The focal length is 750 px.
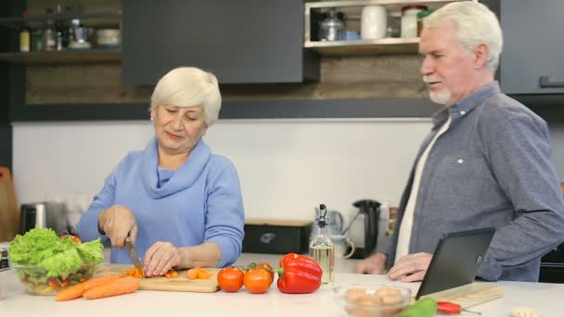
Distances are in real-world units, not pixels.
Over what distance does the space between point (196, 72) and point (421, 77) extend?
1.57 metres

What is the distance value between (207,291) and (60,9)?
251cm

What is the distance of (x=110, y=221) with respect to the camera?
2137 millimetres

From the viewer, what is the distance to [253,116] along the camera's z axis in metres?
3.69

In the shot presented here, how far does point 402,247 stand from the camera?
7.70 ft

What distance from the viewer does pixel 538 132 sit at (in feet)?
6.89

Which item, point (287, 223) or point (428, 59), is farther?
point (287, 223)

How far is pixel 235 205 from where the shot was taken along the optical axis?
2299 mm

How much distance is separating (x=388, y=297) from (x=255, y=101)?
231 cm

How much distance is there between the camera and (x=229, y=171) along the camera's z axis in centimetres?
234

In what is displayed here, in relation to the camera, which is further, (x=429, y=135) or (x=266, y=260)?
(x=266, y=260)

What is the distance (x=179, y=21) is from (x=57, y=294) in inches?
75.0

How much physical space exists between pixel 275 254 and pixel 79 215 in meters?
1.06

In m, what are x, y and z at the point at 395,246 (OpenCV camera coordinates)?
(0.36, 0.28, 2.41)

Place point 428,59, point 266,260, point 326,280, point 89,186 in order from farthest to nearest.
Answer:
point 89,186, point 266,260, point 428,59, point 326,280

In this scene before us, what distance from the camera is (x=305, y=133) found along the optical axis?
146 inches

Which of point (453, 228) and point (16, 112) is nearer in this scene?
point (453, 228)

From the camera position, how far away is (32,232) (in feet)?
6.03

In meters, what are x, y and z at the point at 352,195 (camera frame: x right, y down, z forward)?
(0.34, 0.18, 3.64)

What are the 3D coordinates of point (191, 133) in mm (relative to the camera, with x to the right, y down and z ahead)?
(-278, -79, 2318)

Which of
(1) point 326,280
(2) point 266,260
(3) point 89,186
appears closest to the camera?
(1) point 326,280

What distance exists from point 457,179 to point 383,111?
1389mm

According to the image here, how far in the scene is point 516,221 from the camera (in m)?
2.03
